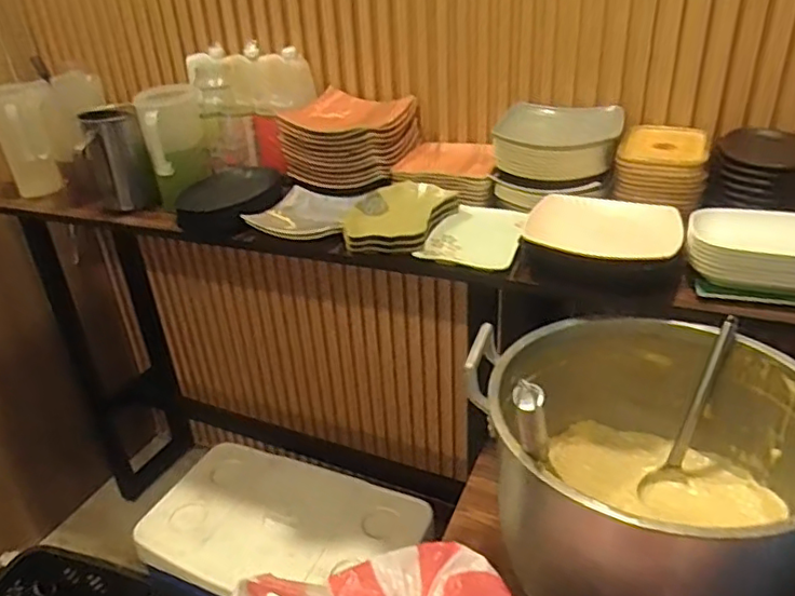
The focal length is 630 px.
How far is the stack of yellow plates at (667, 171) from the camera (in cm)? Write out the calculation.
Edge pixels: (613, 173), (708, 173)
True span ≈ 15.4 cm
Apparent span = 708 - 613 = 95 px
Distance from the camera = focal length * true span / apparent span = 630 * 15.4 / 95 = 102.1 cm
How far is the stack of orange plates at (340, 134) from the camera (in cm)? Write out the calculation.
Edge pixels: (279, 139), (420, 139)
True span ≈ 28.0 cm
Apparent span = 420 - 279 = 141 px
Distance from the camera = focal length * true span / apparent span = 630 * 28.0 / 141 = 125.1 cm
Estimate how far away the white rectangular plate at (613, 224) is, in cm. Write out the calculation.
Edge pixels: (525, 221), (684, 238)
True span ≈ 23.0 cm
Apparent span = sqrt((684 - 525)^2 + (238 - 221)^2) = 160 px
Distance from the camera = focal length * true span / apparent span = 630 * 23.0 / 160 = 90.6 cm
